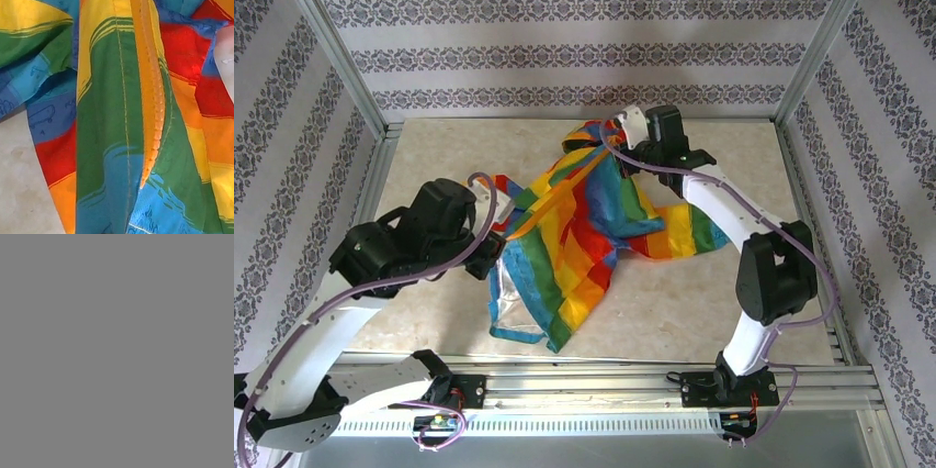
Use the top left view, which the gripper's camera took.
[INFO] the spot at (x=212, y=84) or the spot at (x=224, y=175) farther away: spot at (x=212, y=84)
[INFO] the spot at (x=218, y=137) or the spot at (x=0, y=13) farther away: spot at (x=0, y=13)
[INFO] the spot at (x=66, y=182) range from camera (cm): 35.2
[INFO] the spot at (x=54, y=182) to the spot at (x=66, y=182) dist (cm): 1.9
